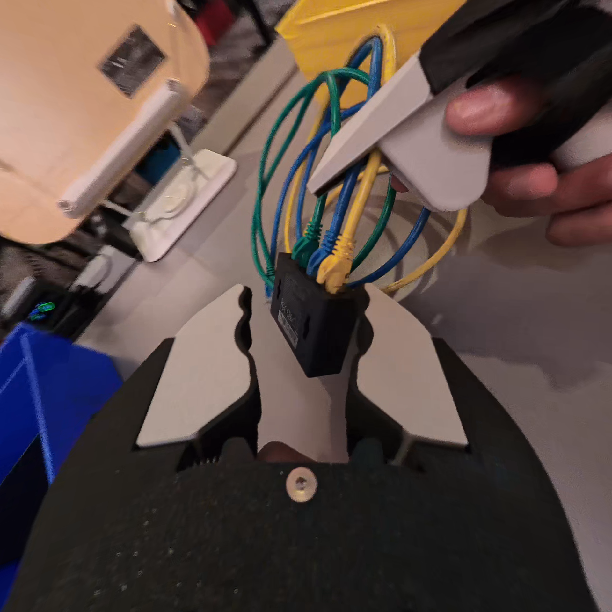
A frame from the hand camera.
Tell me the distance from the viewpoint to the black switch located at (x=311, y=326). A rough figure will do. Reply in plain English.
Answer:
The black switch located at (x=311, y=326) lies at roughly 6 in from the camera.
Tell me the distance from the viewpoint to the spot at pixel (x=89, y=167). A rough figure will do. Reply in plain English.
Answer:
The spot at pixel (x=89, y=167) lies at roughly 12 in from the camera.
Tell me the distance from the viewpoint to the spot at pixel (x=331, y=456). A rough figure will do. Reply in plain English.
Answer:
The spot at pixel (x=331, y=456) lies at roughly 8 in from the camera.
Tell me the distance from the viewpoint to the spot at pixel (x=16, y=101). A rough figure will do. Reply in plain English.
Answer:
The spot at pixel (x=16, y=101) lies at roughly 11 in from the camera.
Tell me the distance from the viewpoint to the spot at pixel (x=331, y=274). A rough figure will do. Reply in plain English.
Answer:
The spot at pixel (x=331, y=274) lies at roughly 6 in from the camera.
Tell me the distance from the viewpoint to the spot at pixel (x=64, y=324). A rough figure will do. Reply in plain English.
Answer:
The spot at pixel (x=64, y=324) lies at roughly 17 in from the camera.
